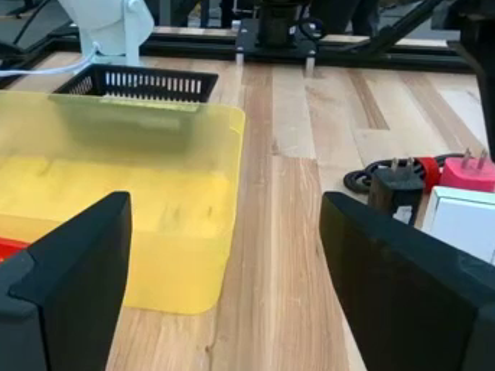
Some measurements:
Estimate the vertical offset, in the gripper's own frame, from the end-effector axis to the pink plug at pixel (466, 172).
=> Move 10.2cm down.
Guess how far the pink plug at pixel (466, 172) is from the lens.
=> 37.6cm, roughly.
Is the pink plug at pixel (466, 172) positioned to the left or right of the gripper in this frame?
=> Right for the pink plug at pixel (466, 172).
